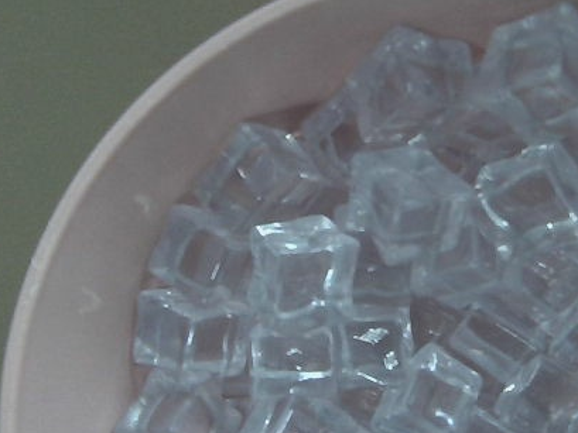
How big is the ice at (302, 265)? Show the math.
Physical size: about 3.0 cm
Edges: (300, 327), (305, 218)
Apparent size = sqrt((305 - 300)^2 + (327 - 218)^2) = 109 px
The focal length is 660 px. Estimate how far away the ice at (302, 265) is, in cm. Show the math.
Depth = focal length * physical size / apparent size = 660 * 3.0 / 109 = 18.2 cm
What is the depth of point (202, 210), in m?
0.17
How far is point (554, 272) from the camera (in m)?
0.17
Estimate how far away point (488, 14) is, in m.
0.16
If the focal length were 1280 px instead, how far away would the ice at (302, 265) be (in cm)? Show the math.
Depth = focal length * physical size / apparent size = 1280 * 3.0 / 109 = 35.2 cm
